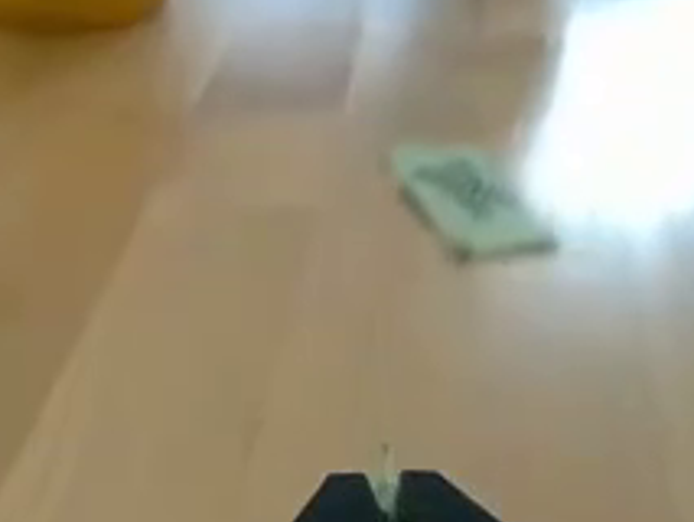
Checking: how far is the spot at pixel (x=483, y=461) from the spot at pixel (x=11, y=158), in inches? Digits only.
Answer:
6.6
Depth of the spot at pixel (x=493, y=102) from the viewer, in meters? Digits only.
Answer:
0.398
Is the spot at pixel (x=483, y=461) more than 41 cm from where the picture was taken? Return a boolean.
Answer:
false
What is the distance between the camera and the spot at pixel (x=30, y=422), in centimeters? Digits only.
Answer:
22.0
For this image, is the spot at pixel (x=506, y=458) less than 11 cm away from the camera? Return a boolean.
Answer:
false
